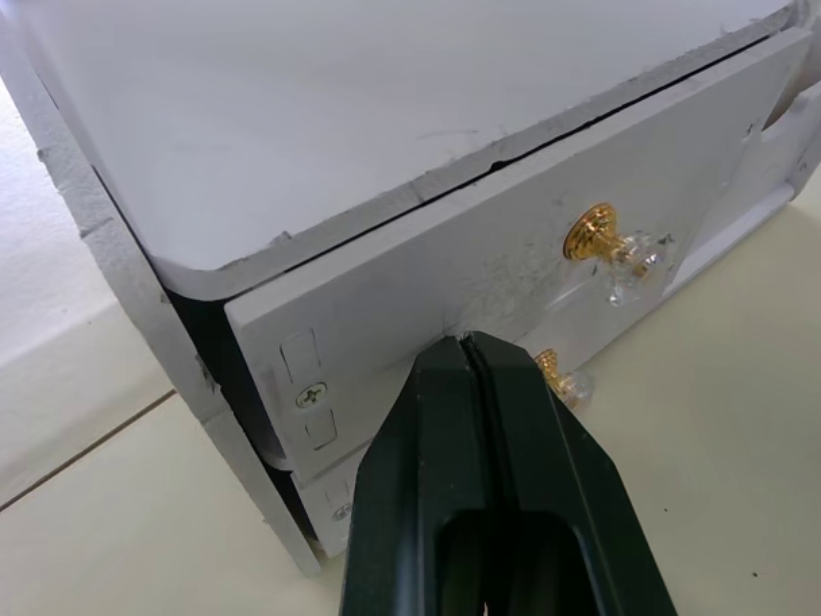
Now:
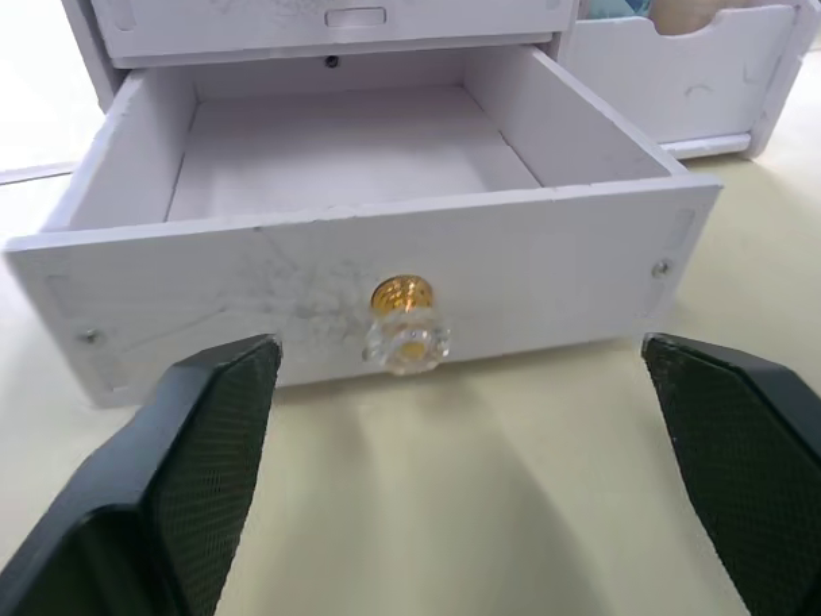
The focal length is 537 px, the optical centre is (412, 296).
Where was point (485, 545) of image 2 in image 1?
out of view
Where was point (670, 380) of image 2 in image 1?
on the gripper
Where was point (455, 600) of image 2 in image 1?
out of view
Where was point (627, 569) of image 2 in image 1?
out of view
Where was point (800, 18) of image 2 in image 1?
out of view
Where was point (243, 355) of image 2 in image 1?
on the gripper
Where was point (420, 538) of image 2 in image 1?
out of view
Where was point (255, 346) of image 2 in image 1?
on the gripper
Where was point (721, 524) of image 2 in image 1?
on the gripper
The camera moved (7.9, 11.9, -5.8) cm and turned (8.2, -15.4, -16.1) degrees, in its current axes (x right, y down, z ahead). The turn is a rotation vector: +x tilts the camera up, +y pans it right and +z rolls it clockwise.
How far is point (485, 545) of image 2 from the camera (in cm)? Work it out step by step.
Same point in image 1: out of view, so can't triangulate
Depth by eye ≈ 11.0 cm
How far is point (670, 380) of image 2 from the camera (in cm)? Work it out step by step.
Same point in image 1: it moves with the camera, so can't triangulate
Depth by eye ≈ 9.1 cm
